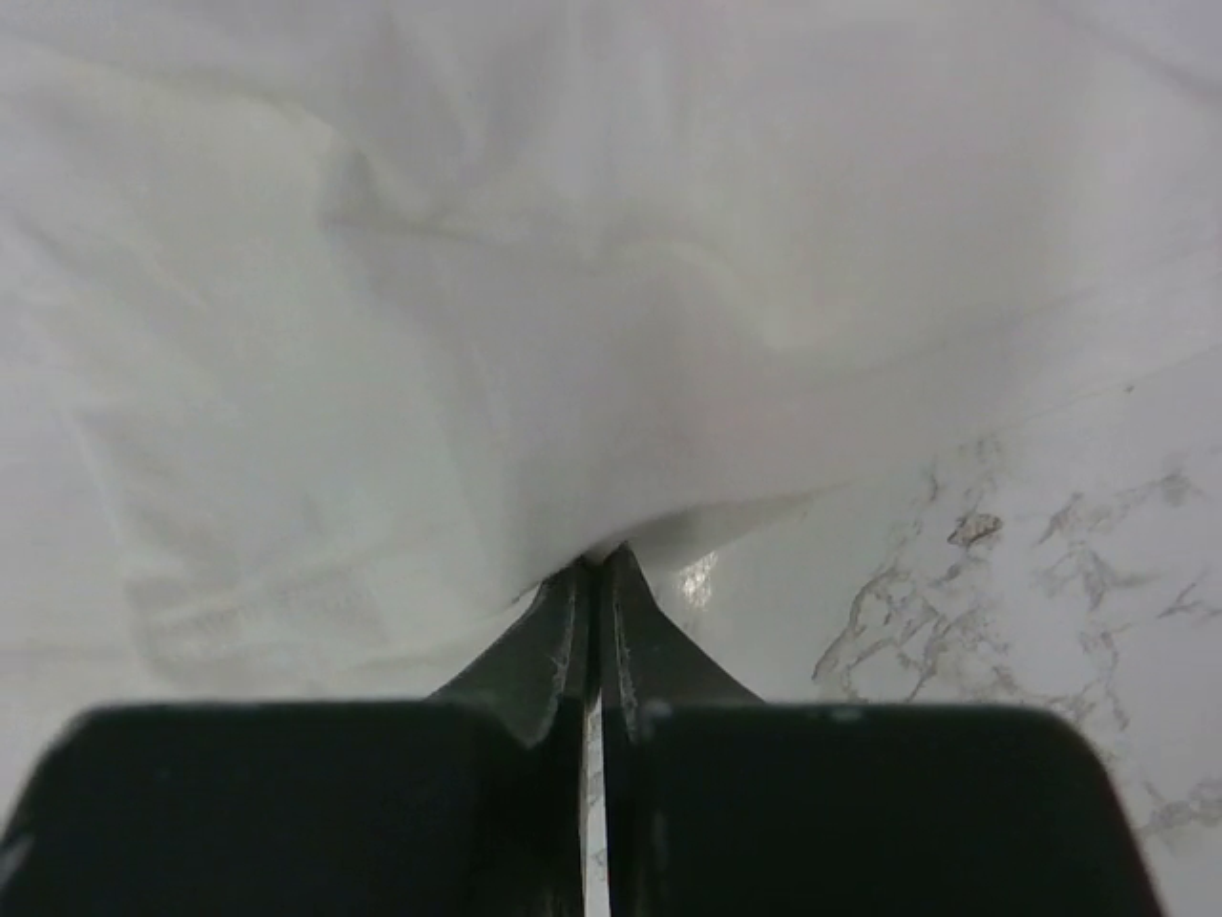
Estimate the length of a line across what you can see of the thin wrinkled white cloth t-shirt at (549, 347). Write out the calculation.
True size ≈ 26.7 cm
Endpoints: (41, 347), (1200, 347)
Size in pixels = 1200 - 41 = 1159 px
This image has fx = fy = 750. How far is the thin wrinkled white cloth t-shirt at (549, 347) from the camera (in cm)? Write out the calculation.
Depth = focal length × true size / size in pixels = 750 × 26.7 / 1159 = 17.3 cm
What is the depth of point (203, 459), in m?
0.171
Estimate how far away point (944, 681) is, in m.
0.183
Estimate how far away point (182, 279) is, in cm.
16.5
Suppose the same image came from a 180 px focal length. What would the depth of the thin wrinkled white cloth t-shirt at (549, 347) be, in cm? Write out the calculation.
Depth = focal length × true size / size in pixels = 180 × 26.7 / 1159 = 4.1 cm
